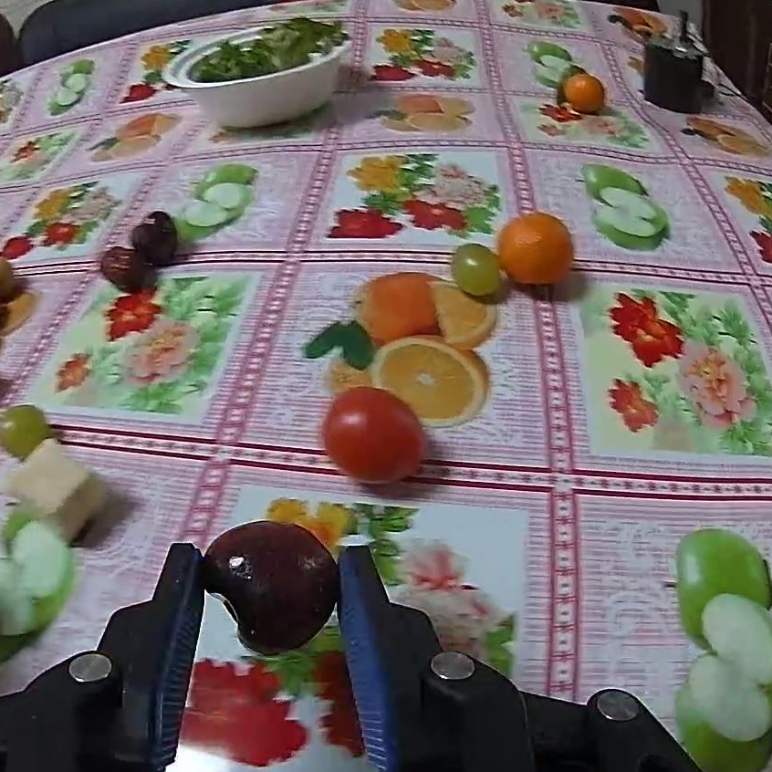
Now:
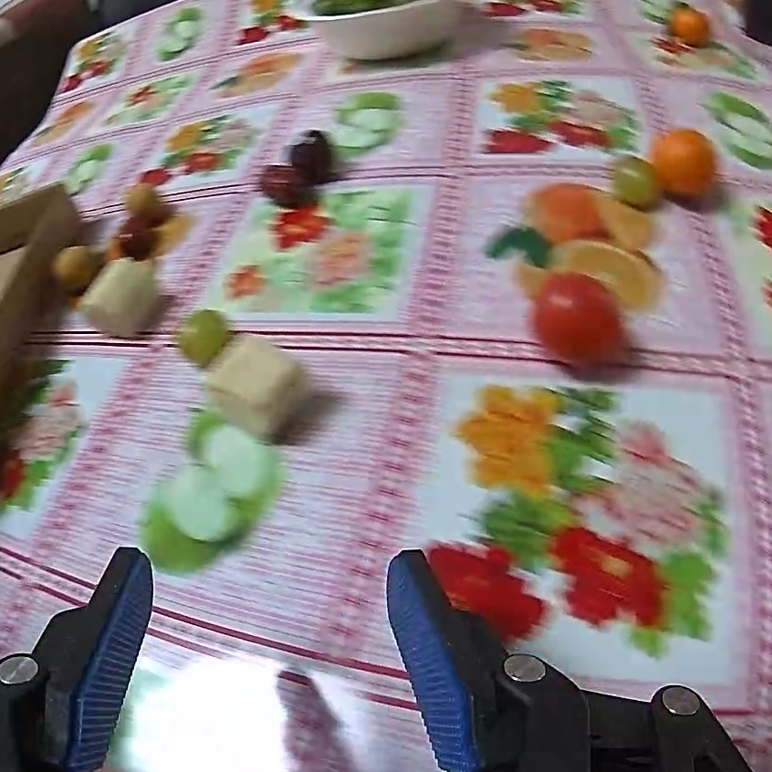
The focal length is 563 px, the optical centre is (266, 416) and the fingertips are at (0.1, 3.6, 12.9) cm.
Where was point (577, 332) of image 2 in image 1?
[366, 451]
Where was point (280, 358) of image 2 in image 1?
[77, 464]
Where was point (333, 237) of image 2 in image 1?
[160, 328]
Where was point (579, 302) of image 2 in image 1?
[370, 419]
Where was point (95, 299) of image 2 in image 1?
out of view
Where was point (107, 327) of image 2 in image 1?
out of view
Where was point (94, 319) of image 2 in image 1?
out of view
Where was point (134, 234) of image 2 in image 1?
out of view
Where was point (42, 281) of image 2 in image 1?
out of view
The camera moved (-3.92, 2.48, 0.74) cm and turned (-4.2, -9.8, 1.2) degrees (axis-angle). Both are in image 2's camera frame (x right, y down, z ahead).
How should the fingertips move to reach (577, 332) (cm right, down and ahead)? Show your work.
In image 1: (366, 451)
Lens distortion: too large to triangulate
Depth ≈ 15.8 cm
Right of the camera ≈ 9.9 cm
Down from the camera ≈ -2.7 cm
From the fingertips = (right, down, depth) - fingertips = (9.9, -2.7, 15.8) - (0.1, 3.6, 12.9) = (9.8, -6.3, 2.9) cm
If I closed now, would that point be between the fingertips? no
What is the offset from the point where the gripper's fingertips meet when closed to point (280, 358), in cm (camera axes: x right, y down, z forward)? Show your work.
In image 1: (77, 464)
Lens distortion: too large to triangulate
Depth ≈ 19.3 cm
Right of the camera = (x - centre x) * depth / focal length = (280 - 266) * 19.3 / 563 = 0.5 cm
Down from the camera = (y - centre y) * depth / focal length = (358 - 416) * 19.3 / 563 = -2.0 cm
From the fingertips = (right, down, depth) - fingertips = (0.5, -2.0, 19.3) - (0.1, 3.6, 12.9) = (0.4, -5.6, 6.4) cm
If I closed now, would that point be between the fingertips? no
